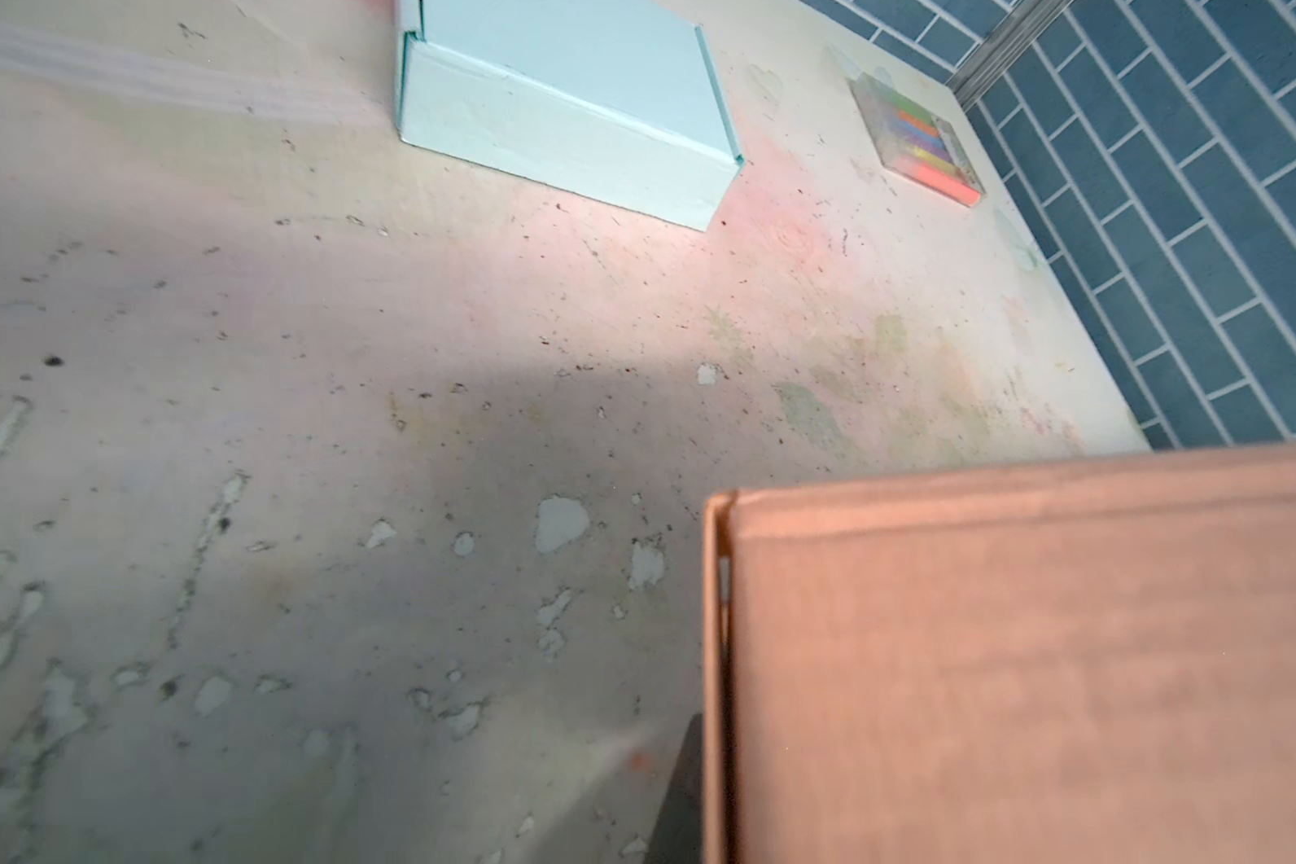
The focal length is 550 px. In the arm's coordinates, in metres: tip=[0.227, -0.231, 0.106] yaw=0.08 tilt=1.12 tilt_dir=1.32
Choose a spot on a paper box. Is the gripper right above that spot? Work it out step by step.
Paper box: pixel (556, 81)
Spot straight below the gripper: (723, 738)
Error right in the image ≈ -0.047 m
Error up in the image ≈ 0.228 m
Image right, in the arm's axes = (cos(yaw), sin(yaw)) = (cos(0.08), sin(0.08)) = (0.997, 0.080)
Image up, in the arm's axes = (-sin(yaw), cos(yaw)) = (-0.080, 0.997)
Move = error right × image right + error up × image up = -0.047 × (0.997, 0.080) + 0.228 × (-0.080, 0.997) = (-0.065, 0.224) m
Target = tip + move = (0.227, -0.231) + (-0.065, 0.224) = (0.162, -0.007) m
Length of the move = √((-0.065)² + 0.224²) = 0.233 m
Lined up (within 0.02 m)? 0.233 ≥ 0.02, so no
